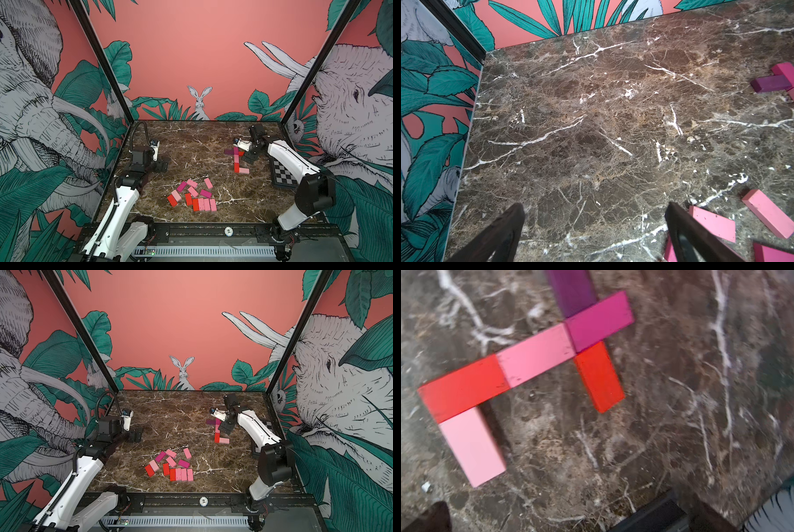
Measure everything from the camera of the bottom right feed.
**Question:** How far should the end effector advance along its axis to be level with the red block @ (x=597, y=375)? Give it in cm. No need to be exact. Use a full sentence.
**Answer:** Ignoring sideways offset, the red block @ (x=597, y=375) is ahead of the fingertips along the gripper's axis by 13 centimeters.

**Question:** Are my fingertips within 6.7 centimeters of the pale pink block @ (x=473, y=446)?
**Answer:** No

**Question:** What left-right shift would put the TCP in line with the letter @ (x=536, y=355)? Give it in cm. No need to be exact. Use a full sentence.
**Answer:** The side-to-side move that centers the gripper on the letter @ (x=536, y=355) is 3 centimeters left.

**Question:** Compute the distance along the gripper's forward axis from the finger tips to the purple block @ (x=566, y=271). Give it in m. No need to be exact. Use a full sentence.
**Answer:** In the gripper's forward direction, the gap from the tips to the purple block @ (x=566, y=271) measures 0.14 meters.

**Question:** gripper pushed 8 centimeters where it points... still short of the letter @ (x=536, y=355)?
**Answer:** Yes

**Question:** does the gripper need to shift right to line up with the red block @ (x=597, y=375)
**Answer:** Yes

